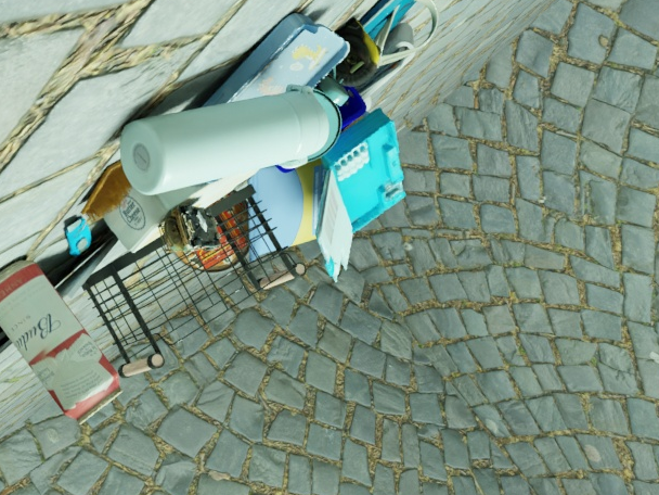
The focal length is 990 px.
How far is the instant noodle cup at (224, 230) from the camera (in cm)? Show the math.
Edges: (173, 252), (249, 214)
Physical size parallel to the image plane ≈ 12.0 cm
Size in the image = √((249 - 173)² + (252 - 214)²) = 85 px
Depth = focal length × physical size / size in the image = 990 × 12.0 / 85 = 139.8 cm
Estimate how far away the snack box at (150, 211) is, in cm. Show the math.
Edges: (126, 249), (248, 175)
Physical size parallel to the image plane ≈ 16.1 cm
Size in the image = √((248 - 126)² + (249 - 175)²) = 143 px
Depth = focal length × physical size / size in the image = 990 × 16.1 / 143 = 111.5 cm
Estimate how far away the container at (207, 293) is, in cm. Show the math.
Edges: (109, 334), (271, 228)
Physical size parallel to the image plane ≈ 23.7 cm
Size in the image = √((271 - 109)² + (334 - 228)²) = 194 px
Depth = focal length × physical size / size in the image = 990 × 23.7 / 194 = 120.9 cm
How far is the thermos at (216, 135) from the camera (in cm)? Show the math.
Edges: (121, 162), (338, 117)
Physical size parallel to the image plane ≈ 20.0 cm
Size in the image = √((338 - 121)² + (162 - 117)²) = 222 px
Depth = focal length × physical size / size in the image = 990 × 20.0 / 222 = 89.2 cm
